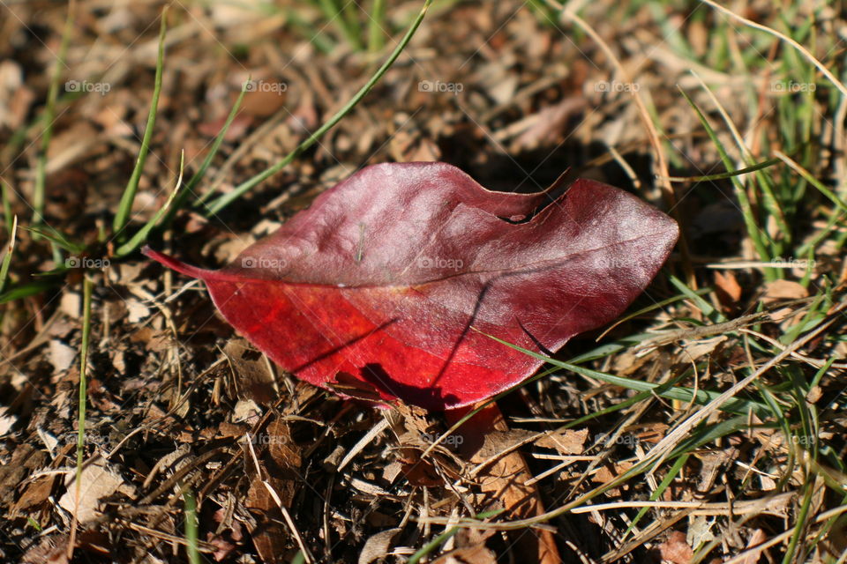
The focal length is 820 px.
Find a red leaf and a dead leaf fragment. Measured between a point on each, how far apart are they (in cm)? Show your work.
Red leaf: pixel (436, 282), depth ≈ 11.0 cm
Dead leaf fragment: pixel (90, 490), depth ≈ 11.0 cm
Offset across the image ≈ 5.4 cm
Depth offset = 11.0 − 11.0 = 0.0 cm
Total distance = √(offset across the image² + depth offset²) = √(5.4² + 0.0²) = 5.4 cm
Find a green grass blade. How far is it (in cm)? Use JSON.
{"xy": [646, 387], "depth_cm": 11.0}
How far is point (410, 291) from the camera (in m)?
0.111
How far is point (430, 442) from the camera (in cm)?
11.2
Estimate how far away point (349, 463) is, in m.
0.114
